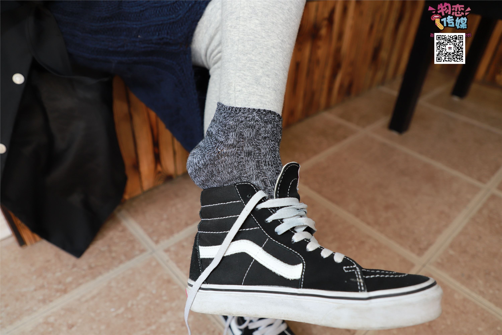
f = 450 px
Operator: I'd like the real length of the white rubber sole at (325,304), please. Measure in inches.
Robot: 9.6 inches
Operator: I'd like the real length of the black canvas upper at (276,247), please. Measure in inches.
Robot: 9.8 inches
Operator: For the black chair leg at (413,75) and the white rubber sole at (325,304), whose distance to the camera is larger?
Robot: the black chair leg
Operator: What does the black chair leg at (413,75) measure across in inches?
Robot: 1.8 inches
